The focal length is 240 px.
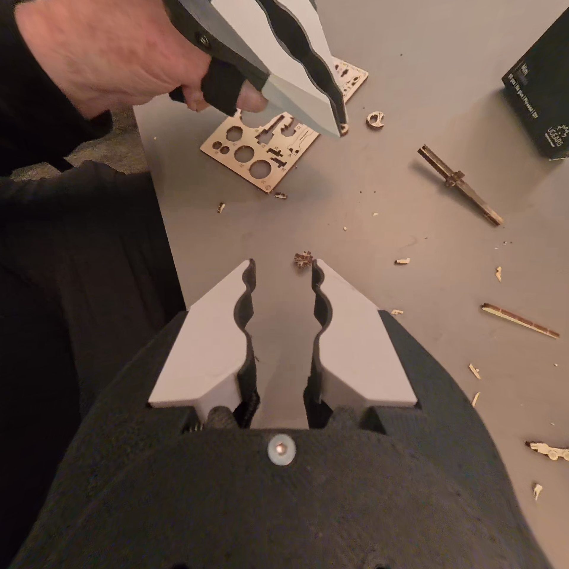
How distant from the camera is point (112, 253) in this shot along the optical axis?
0.766ft

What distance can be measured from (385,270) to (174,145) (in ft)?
0.80

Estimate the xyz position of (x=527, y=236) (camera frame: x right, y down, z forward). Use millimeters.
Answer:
(199, -39, 195)

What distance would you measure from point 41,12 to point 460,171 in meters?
0.32

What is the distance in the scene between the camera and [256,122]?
246 millimetres

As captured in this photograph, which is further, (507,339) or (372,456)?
(507,339)

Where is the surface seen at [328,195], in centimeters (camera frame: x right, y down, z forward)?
(4.1, -8.2, 22.0)

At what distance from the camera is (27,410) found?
165 mm

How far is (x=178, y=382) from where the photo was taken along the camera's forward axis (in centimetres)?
6.6

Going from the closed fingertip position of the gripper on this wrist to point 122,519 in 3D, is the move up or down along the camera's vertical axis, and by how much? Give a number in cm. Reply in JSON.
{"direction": "down", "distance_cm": 5.5}

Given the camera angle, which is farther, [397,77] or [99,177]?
[99,177]

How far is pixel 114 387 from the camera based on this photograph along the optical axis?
0.07m

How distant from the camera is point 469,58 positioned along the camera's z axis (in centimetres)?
24.0

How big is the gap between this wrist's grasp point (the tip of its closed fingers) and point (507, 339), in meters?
0.18

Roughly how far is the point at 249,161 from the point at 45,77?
0.480ft

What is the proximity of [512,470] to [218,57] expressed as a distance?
31.6 cm

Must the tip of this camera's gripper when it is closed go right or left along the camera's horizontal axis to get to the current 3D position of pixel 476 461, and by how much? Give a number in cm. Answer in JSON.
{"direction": "right", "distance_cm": 4.1}

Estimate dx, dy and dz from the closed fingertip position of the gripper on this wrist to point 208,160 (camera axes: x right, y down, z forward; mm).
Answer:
(-77, -110, 88)

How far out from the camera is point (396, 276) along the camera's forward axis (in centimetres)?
19.7

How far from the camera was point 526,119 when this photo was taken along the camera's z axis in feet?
0.69

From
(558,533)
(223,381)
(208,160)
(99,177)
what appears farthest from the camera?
(99,177)

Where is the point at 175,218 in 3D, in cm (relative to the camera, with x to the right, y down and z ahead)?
(-10.4, -6.3, 22.8)

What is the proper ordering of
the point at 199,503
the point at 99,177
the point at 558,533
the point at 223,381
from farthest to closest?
the point at 99,177 > the point at 558,533 > the point at 223,381 > the point at 199,503

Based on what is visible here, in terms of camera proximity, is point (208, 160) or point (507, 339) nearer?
point (507, 339)

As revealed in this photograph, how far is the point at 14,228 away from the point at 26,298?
0.09m

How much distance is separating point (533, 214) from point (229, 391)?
10.75 inches

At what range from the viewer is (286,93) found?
14.9 centimetres
